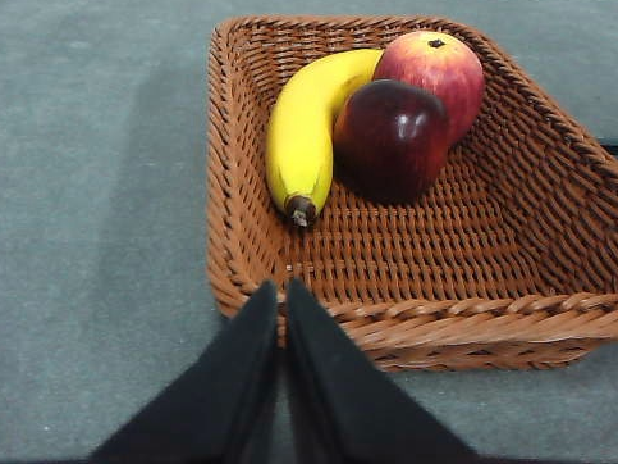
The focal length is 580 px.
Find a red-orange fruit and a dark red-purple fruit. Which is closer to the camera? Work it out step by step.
Red-orange fruit: pixel (436, 69), depth: about 33.7 cm
Dark red-purple fruit: pixel (394, 136), depth: about 29.8 cm
Depths: 29.8 < 33.7
Closer to the camera: dark red-purple fruit
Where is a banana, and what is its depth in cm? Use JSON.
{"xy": [303, 126], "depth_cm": 31.9}
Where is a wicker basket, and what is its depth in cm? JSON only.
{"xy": [580, 221], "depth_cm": 27.6}
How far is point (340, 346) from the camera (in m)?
0.092
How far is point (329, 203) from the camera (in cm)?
32.4
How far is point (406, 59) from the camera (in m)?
0.346
